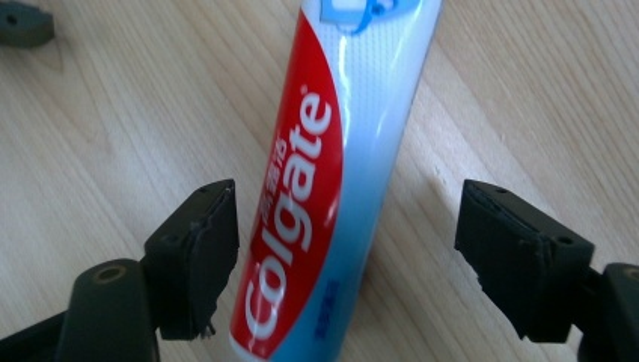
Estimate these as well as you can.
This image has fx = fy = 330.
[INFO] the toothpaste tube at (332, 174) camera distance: 9.2 cm
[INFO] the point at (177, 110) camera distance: 13.0 cm
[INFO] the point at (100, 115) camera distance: 13.4 cm
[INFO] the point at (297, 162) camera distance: 9.4 cm
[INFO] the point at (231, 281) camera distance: 13.1 cm
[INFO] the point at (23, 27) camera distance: 11.5 cm
